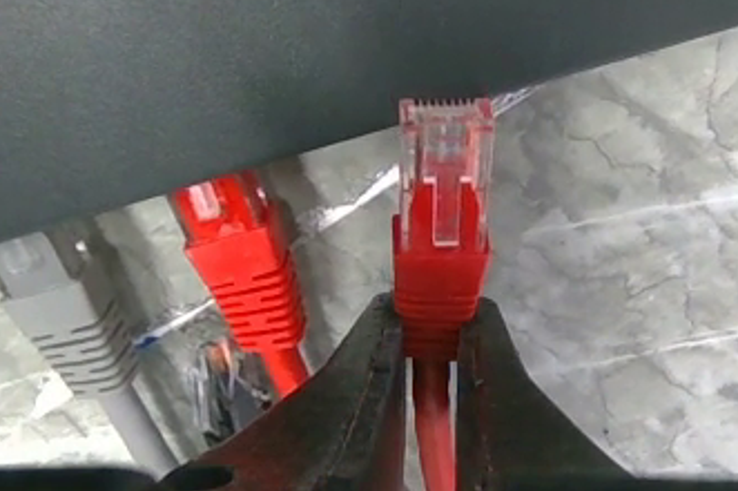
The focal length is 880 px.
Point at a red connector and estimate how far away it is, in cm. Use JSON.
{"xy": [237, 246], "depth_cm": 12.9}
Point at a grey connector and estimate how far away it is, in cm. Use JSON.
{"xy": [59, 297], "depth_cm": 13.1}
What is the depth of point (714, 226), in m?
0.152
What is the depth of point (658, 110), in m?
0.142
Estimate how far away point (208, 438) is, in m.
0.157
